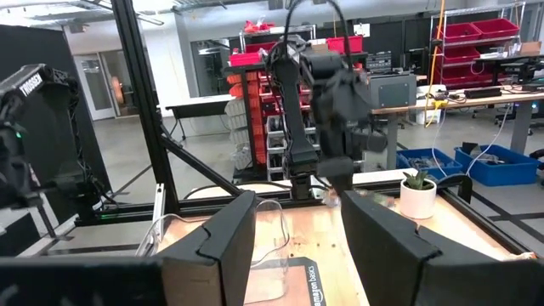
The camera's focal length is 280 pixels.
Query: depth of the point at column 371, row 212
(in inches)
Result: 3.3 inches
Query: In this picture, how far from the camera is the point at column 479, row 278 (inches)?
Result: 1.8 inches
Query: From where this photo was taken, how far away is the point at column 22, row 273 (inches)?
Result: 1.3 inches
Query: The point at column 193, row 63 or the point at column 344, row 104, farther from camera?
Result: the point at column 193, row 63
